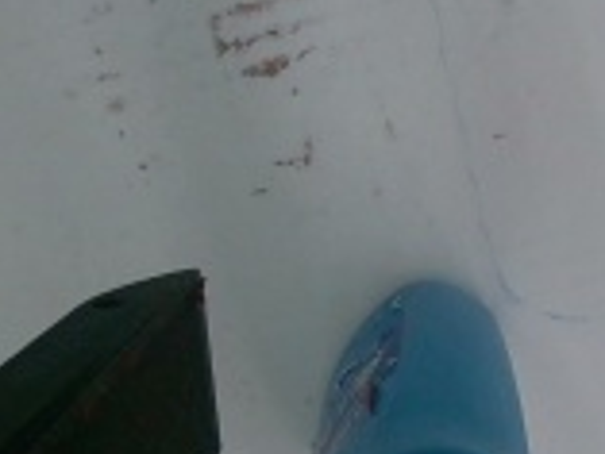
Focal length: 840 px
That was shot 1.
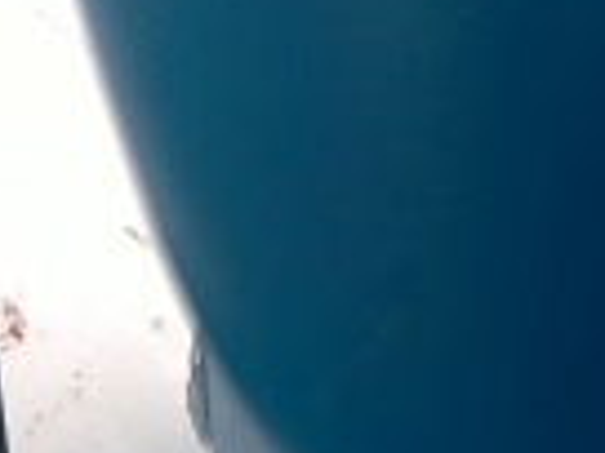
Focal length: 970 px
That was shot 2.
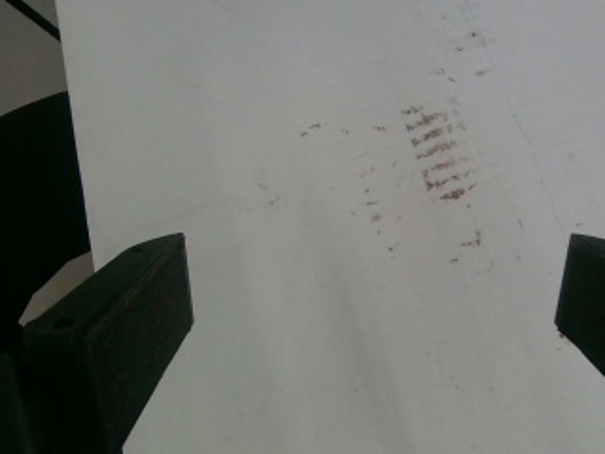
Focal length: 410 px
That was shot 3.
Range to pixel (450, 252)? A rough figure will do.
Around 26 cm.
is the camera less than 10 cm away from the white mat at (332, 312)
No.
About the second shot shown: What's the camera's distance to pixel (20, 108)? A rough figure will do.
Around 23 cm.
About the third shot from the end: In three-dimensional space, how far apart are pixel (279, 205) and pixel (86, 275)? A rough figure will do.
Around 7 cm.
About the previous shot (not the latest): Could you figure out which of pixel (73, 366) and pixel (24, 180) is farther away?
Pixel (24, 180).
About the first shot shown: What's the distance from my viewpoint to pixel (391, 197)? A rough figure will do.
Around 31 cm.
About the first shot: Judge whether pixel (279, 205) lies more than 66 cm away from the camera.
No.
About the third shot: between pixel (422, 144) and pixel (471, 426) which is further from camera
Pixel (422, 144).
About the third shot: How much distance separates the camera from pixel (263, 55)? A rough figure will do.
Around 30 cm.
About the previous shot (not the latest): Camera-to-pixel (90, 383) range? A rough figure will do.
Around 19 cm.
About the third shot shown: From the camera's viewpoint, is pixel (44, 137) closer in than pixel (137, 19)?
No.
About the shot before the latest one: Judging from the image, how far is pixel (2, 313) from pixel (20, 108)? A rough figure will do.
Around 6 cm.
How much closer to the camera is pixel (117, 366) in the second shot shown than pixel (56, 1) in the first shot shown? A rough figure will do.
13 cm.
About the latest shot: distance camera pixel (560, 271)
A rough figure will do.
Around 25 cm.
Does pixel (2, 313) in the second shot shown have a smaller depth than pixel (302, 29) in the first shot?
Yes.
